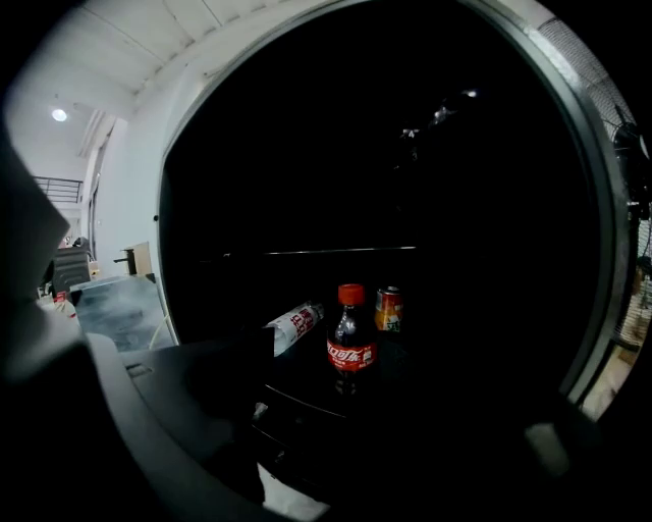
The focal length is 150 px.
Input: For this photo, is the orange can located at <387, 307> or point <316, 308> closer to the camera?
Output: The orange can located at <387, 307>
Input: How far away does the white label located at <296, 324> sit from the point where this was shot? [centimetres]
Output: 30.2 cm
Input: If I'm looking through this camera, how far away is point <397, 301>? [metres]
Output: 0.269 m
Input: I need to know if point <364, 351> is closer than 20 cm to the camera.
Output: Yes
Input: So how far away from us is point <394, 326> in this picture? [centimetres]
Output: 27.3 cm
